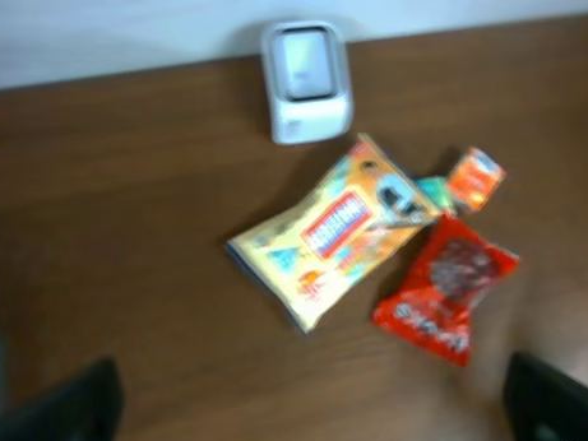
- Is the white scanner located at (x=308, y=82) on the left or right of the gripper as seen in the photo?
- left
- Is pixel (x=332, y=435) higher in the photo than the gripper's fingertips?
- No.
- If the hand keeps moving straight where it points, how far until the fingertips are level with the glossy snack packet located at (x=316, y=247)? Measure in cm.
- 34.8 cm from the fingertips.
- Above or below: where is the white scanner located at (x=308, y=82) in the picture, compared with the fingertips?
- The white scanner located at (x=308, y=82) appears above the fingertips in the picture.
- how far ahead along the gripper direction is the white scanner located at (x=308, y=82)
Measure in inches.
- 17.4 in from the fingertips.
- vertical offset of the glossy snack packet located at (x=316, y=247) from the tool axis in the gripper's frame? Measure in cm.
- The gripper should go 15.5 cm down.
